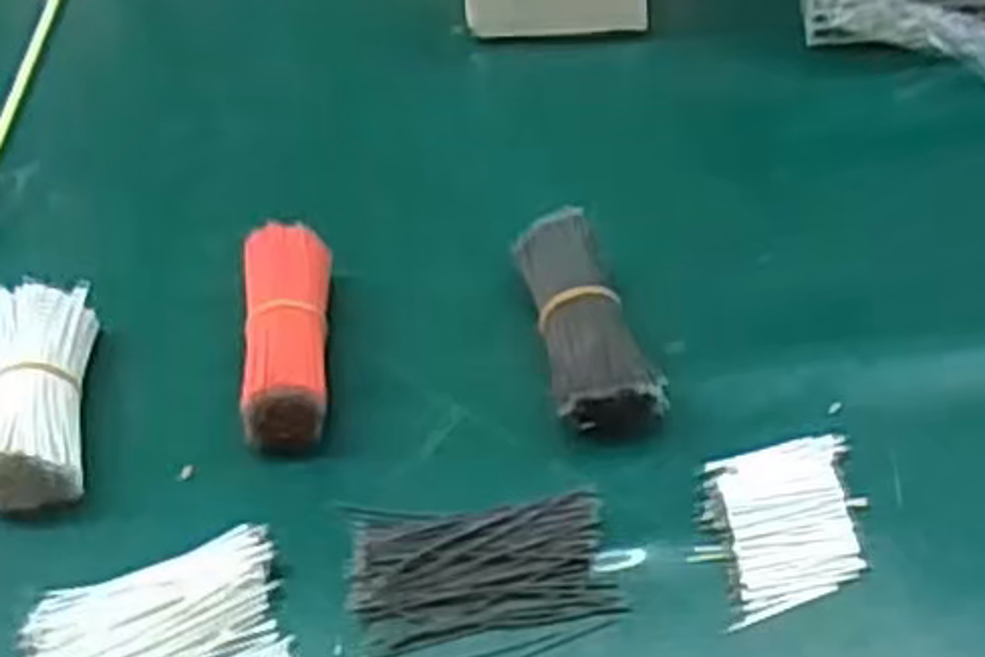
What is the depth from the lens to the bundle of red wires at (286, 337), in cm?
50.1
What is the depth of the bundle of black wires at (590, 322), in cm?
49.6
